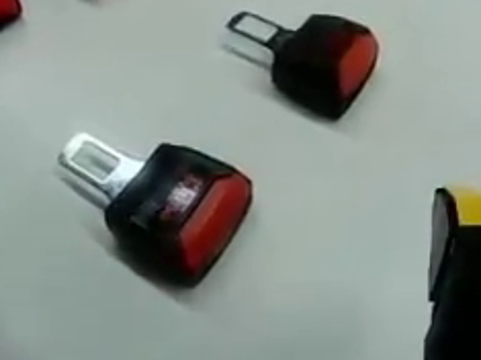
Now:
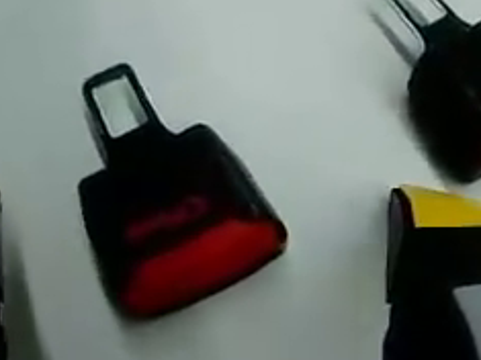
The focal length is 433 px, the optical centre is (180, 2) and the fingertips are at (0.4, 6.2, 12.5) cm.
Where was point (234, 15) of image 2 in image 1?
[132, 78]
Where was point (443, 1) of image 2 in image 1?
[272, 22]
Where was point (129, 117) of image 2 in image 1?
[106, 165]
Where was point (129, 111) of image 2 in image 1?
[103, 161]
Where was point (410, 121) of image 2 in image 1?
[284, 99]
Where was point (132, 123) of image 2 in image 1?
[110, 169]
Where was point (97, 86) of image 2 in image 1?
[69, 155]
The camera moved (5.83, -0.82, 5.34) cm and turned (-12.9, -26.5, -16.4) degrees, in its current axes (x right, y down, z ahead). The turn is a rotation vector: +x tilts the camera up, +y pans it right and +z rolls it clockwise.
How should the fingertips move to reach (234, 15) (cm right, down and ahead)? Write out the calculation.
In image 1: (132, 78)
Lens distortion: small
With the camera's turn undone = (132, 78) rotated by (12.9, 26.5, 16.4) degrees = (330, -7)
Parallax in x = 330 − 234 = 96 px
Pixels from centre = 330 − 180 = 150 px
Depth = (focal length × move right − pixels from centre × move ahead) / parallax = (433 × 5.83 − 150 × 5.34) / 96 = (2524.39 − 801) / 96 = 1723.39 / 96 = 18.0 cm
Right of the camera = (x − centre x) × depth / focal length = (234 − 180) × 18.0 / 433 = 2.2 cm
Down from the camera = (y − centre y) × depth / focal length = (15 − 2) × 18.0 / 433 = 0.5 cm
Offset = (right, down, depth) − fingertips = (2.2, 0.5, 18.0) − (0.4, 6.2, 12.5) = (1.8, -5.7, 5.5) cm
Would the fingertips close on that exact spot? no
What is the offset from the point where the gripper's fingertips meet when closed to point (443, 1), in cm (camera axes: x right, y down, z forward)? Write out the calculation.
In image 1: (272, 22)
Lens distortion: too large to triangulate
Estimated depth ≈ 15.0 cm
Right of the camera ≈ 10.5 cm
Down from the camera ≈ 0.0 cm
Offset = (right, down, depth) − fingertips = (10.5, 0.0, 15.0) − (0.4, 6.2, 12.5) = (10.1, -6.2, 2.5) cm
Would the fingertips close on that exact spot? no
